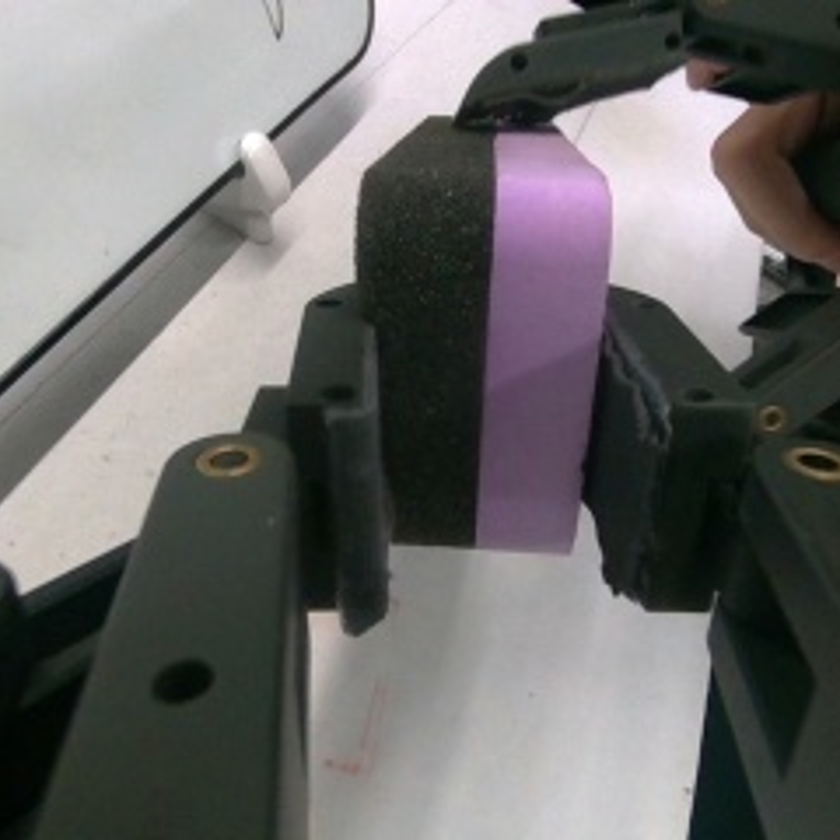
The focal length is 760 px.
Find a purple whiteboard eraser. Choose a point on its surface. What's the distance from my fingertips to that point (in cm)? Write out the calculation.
Where the fingertips would meet: at (464, 387), depth ≈ 10.8 cm
Purple whiteboard eraser: at (495, 355), depth ≈ 10.1 cm
Forward = object depth - fingertip depth = 10.1 - 10.8 = -0.7 cm
Right of the fingertips ≈ 0.4 cm
Down from the fingertips ≈ -0.4 cm
Total distance = √(forward² + right² + down²) = √((-0.7)² + 0.4² + (-0.4)²) = 0.9 cm
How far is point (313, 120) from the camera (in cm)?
30.0
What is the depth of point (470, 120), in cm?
13.8
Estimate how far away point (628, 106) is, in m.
0.410
